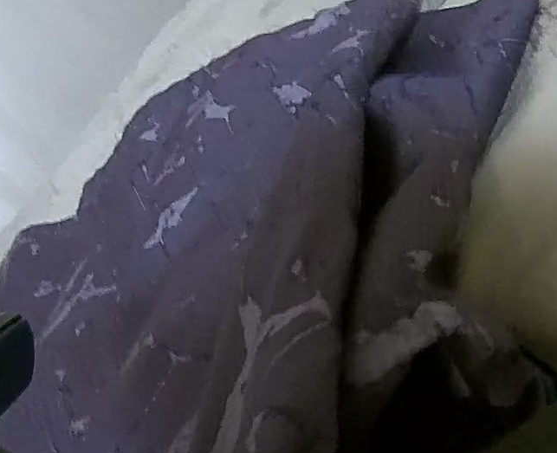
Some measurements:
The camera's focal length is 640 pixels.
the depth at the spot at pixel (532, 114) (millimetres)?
147 mm.
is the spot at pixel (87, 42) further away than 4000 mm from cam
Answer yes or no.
No.
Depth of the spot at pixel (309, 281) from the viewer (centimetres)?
About 12.4 cm.
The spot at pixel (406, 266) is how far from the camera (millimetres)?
It's roughly 123 mm from the lens.
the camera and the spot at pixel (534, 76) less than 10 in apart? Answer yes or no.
Yes.
